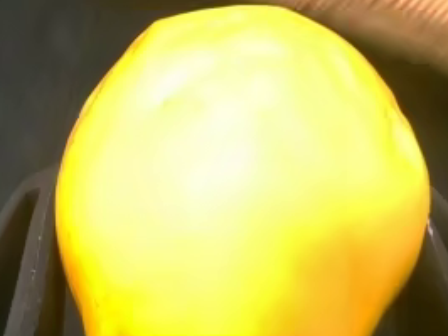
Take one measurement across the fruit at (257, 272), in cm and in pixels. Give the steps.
True span ≈ 5.7 cm
Edges: (59, 175), (372, 329)
Span in pixels = √((372 - 59)² + (329 - 175)²) = 349 px
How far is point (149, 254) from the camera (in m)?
0.076
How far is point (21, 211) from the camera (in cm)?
11.3
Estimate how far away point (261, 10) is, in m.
0.095
